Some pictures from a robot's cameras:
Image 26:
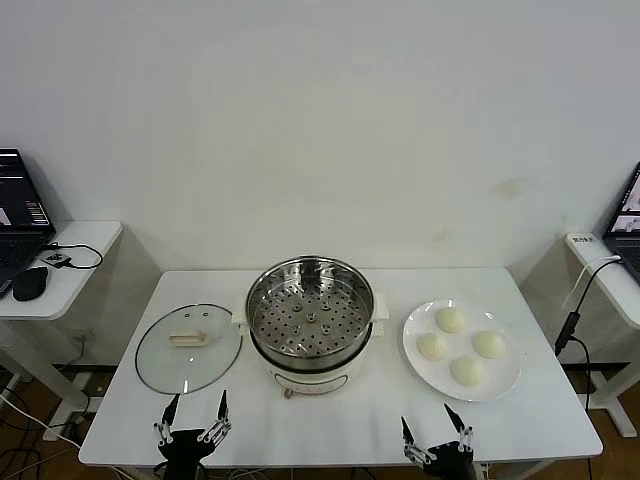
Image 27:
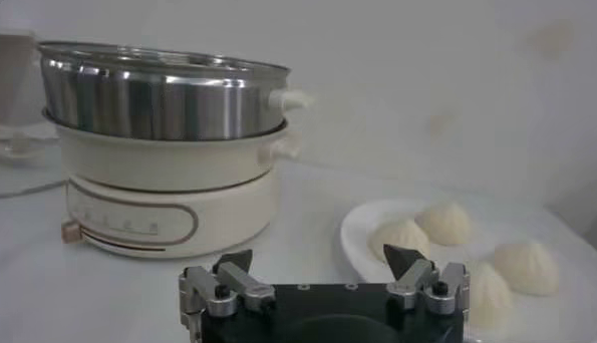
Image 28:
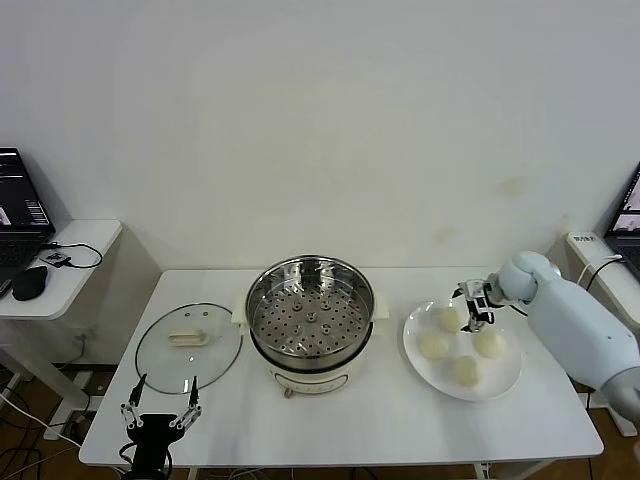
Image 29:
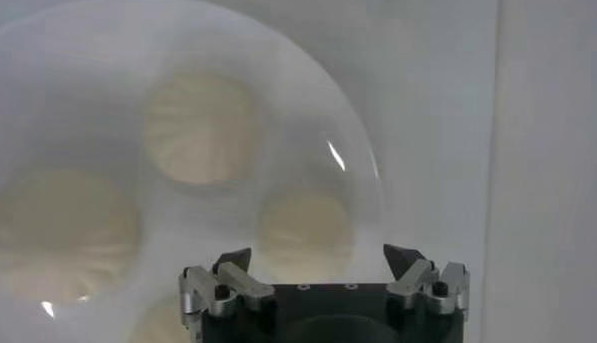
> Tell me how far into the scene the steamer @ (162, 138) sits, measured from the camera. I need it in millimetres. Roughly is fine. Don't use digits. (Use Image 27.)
three hundred twenty-six millimetres
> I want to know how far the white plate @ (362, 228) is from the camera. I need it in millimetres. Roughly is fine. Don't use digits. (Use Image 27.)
five hundred four millimetres
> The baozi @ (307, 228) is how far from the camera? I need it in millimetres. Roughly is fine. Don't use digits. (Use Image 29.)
two hundred seventy-seven millimetres
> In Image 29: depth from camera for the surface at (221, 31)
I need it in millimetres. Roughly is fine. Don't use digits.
two hundred thirty-four millimetres
